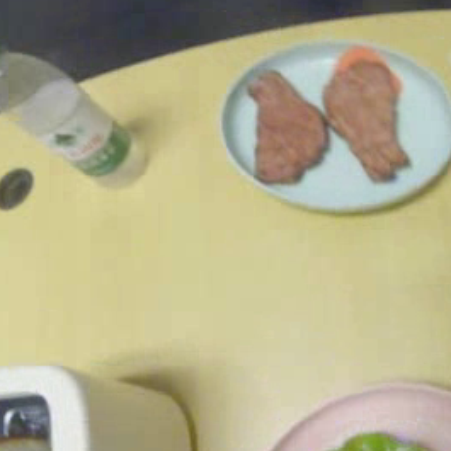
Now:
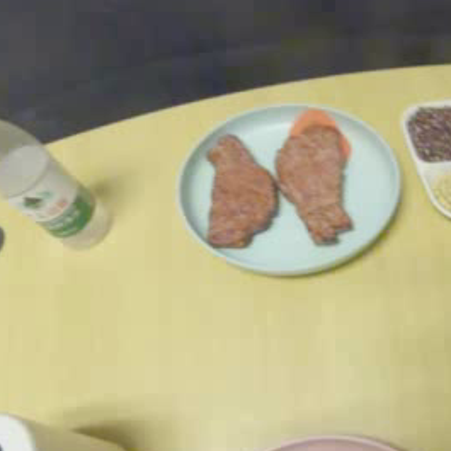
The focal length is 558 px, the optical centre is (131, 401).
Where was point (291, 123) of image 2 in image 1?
[337, 59]
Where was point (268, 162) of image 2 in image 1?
[314, 97]
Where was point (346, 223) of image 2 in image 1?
[403, 160]
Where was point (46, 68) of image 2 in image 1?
[69, 10]
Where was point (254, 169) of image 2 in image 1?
[300, 104]
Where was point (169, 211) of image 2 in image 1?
[212, 147]
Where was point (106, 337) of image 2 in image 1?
[150, 282]
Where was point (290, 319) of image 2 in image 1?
[348, 260]
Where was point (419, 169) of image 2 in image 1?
out of view
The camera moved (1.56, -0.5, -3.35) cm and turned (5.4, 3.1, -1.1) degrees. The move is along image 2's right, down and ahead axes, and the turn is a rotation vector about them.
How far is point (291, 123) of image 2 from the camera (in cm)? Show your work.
Same point in image 1: (337, 59)
Lens distortion: too large to triangulate
Depth: about 47.2 cm
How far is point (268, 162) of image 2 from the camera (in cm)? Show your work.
Same point in image 1: (314, 97)
Lens distortion: too large to triangulate
Depth: about 47.9 cm
